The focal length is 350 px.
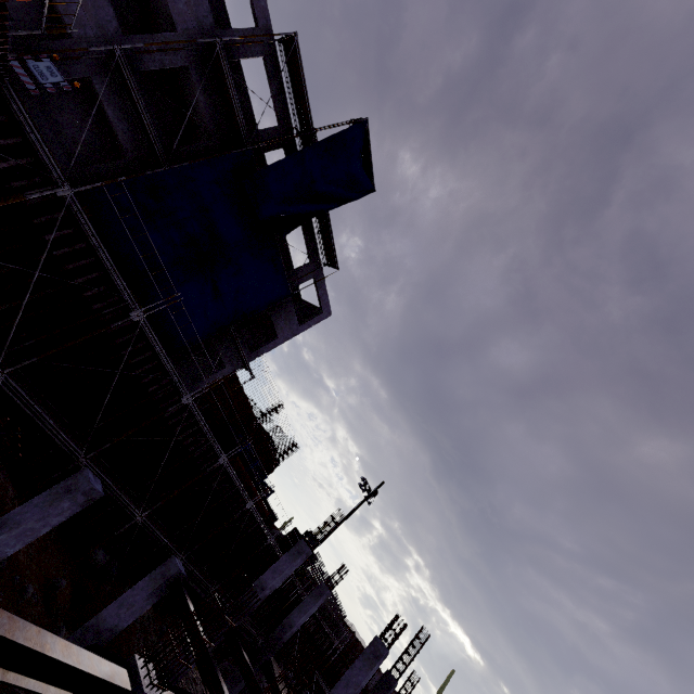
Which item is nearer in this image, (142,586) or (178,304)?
(142,586)

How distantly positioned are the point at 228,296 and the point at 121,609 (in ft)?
44.2

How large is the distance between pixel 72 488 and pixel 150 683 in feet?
16.7

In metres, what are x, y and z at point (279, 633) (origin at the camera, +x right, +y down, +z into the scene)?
(-3.48, 14.72, 17.81)

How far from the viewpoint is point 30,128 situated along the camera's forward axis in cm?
945

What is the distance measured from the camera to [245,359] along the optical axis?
2131 cm

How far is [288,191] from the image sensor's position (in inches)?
727

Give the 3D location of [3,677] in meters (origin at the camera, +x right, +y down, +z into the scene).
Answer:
(-3.80, 3.66, 3.84)

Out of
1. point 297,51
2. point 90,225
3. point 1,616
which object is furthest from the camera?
point 297,51

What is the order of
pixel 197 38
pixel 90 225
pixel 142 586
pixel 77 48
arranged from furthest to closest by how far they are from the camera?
pixel 197 38 → pixel 77 48 → pixel 142 586 → pixel 90 225

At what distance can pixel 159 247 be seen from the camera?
619 inches

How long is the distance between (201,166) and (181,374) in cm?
1135

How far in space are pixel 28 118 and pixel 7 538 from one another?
9.88 m

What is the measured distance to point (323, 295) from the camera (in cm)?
2536

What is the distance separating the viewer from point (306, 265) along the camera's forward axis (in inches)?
922

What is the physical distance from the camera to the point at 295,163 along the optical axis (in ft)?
59.5

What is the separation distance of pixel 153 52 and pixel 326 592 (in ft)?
88.5

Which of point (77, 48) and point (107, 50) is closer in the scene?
point (77, 48)

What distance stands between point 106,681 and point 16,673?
4.00ft

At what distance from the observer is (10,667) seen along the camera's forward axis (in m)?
3.96

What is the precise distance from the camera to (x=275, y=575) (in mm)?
15414

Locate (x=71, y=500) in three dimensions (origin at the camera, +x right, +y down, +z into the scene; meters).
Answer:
(-6.60, 3.67, 8.30)

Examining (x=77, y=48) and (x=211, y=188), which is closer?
(x=77, y=48)
